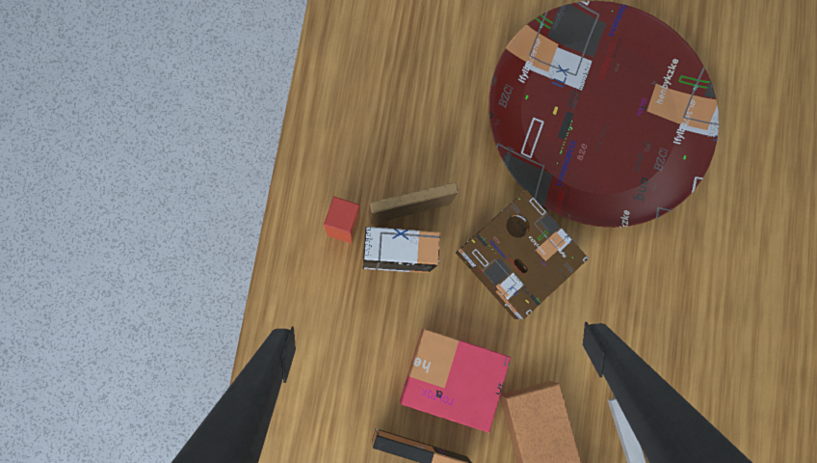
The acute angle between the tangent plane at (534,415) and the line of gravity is 90°.
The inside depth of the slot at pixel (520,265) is 0.3 inches.
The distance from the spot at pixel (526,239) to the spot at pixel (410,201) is 3.3 inches.
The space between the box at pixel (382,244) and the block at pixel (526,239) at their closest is 0.7 inches.
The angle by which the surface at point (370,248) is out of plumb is 89°.
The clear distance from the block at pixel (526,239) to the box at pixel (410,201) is 1.1 inches.
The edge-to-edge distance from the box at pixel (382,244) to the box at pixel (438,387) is 1.5 inches.
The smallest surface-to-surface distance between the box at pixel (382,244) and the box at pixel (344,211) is 0.3 inches.
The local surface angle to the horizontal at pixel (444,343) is 0°.
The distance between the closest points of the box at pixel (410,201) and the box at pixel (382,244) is 0.5 inches.
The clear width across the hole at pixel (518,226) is 0.6 inches.
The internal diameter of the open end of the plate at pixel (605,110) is 6.8 inches.
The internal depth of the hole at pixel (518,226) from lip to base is 0.3 inches.
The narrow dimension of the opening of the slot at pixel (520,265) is 0.2 inches.
